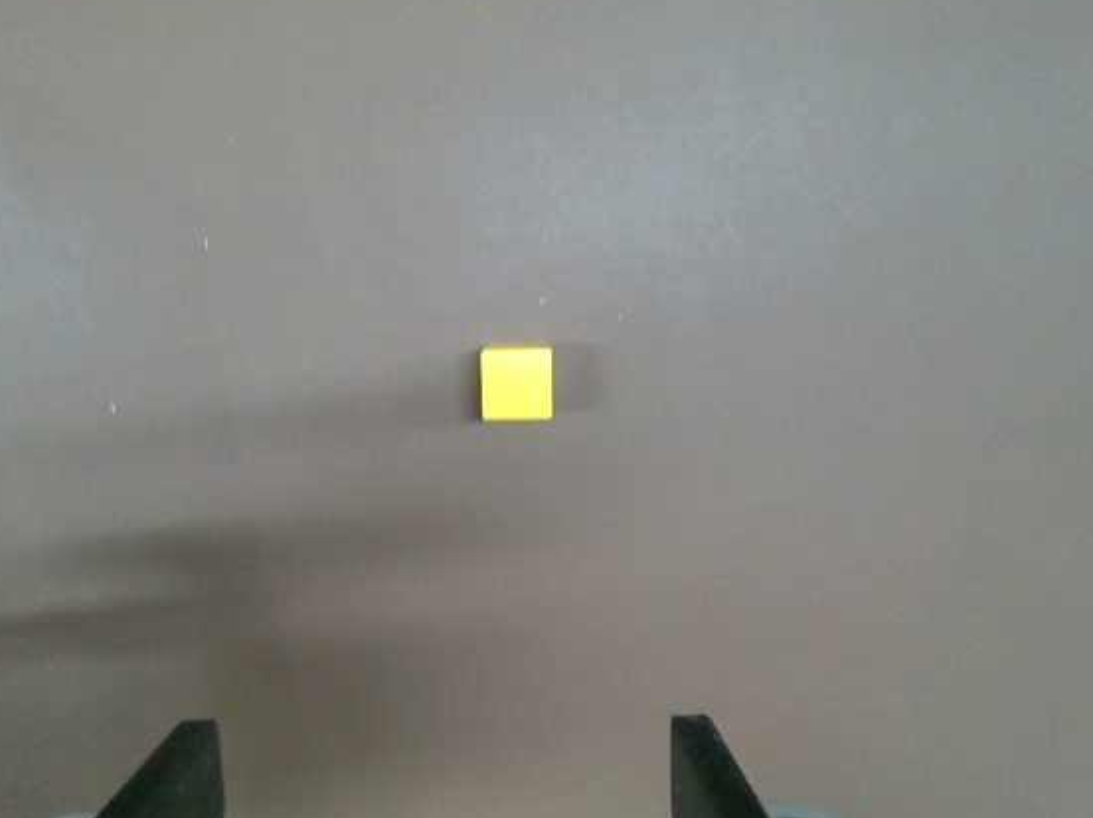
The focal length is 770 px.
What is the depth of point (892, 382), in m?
0.57
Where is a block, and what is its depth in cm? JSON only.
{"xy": [516, 384], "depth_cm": 53.7}
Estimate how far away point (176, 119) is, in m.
0.55
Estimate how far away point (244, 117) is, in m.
0.55
